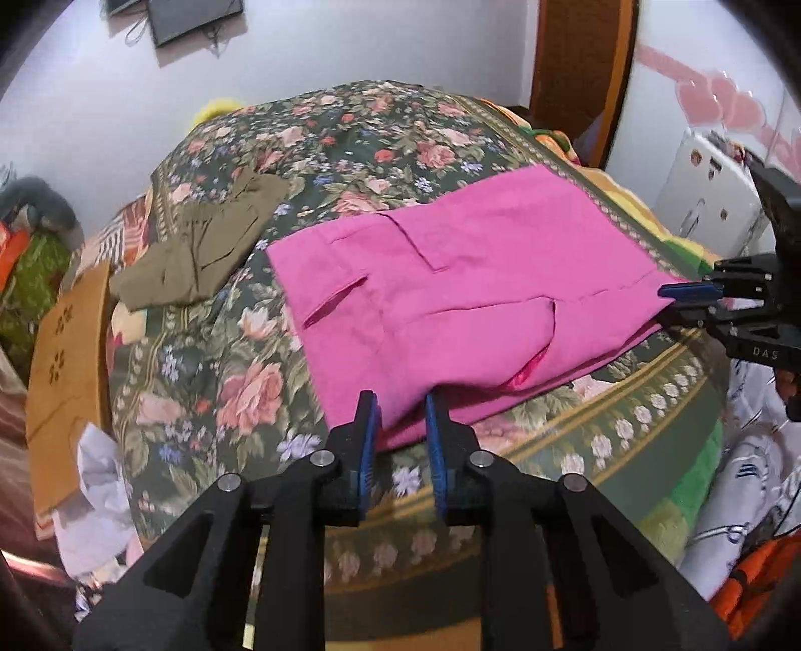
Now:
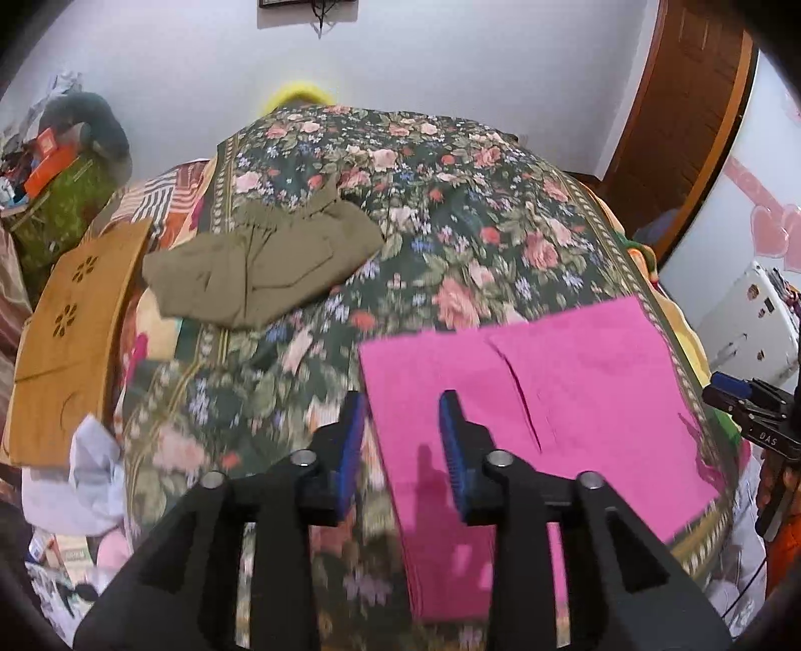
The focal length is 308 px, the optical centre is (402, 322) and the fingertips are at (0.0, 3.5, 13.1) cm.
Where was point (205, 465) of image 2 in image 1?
[181, 416]
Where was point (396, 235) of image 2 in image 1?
[299, 178]
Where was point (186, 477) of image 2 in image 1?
[164, 426]
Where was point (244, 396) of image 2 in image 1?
[204, 347]
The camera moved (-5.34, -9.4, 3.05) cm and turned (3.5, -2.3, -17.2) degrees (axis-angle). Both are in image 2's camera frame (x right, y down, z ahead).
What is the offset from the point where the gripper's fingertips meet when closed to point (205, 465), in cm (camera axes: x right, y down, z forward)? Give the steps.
Same point in image 1: (181, 416)
Lens distortion: too large to triangulate
Estimated depth ~ 22.3 cm
Right of the camera ~ -18.6 cm
Down from the camera ~ 13.5 cm
From the fingertips = (right, down, depth) - fingertips = (-18.6, 13.5, 22.3) - (0.0, 3.5, 13.1) = (-18.6, 10.0, 9.2) cm
If I closed now, would that point be between the fingertips? no
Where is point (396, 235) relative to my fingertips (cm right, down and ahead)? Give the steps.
Same point in image 1: (299, 178)
Lens distortion: too large to triangulate
Estimated depth ~ 32.5 cm
Right of the camera ~ -0.6 cm
Down from the camera ~ -9.5 cm
From the fingertips = (right, down, depth) - fingertips = (-0.6, -9.5, 32.5) - (0.0, 3.5, 13.1) = (-0.6, -13.0, 19.4) cm
If I closed now, would that point be between the fingertips? no
